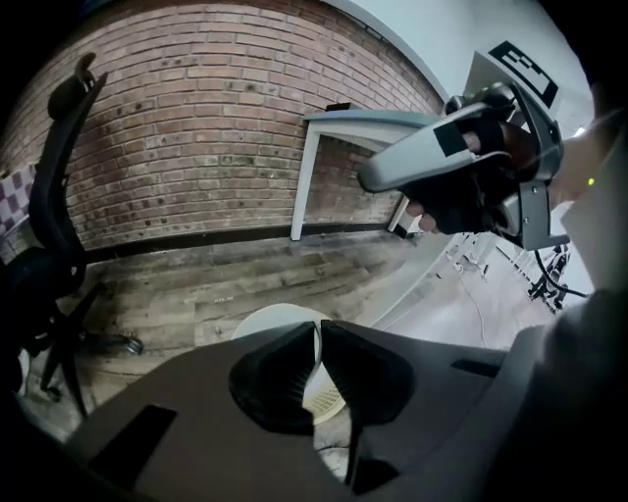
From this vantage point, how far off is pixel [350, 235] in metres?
1.255 meters
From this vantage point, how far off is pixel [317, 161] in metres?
0.787 meters
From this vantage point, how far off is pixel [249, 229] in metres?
0.868 meters
